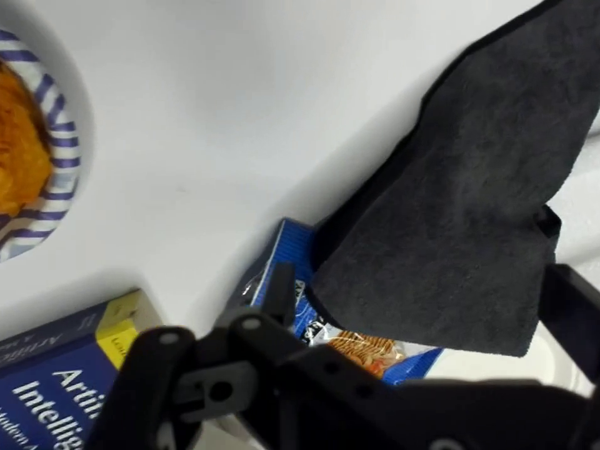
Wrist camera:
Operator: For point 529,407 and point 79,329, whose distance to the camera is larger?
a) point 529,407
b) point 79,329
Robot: b
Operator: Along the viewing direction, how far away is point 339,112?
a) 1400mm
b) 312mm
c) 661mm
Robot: b
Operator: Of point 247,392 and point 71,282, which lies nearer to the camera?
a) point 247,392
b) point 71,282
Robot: a
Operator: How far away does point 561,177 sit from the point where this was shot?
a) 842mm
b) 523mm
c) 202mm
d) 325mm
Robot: d
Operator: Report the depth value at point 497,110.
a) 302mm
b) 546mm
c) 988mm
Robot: a
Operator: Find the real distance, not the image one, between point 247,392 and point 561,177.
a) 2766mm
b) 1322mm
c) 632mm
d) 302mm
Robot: d
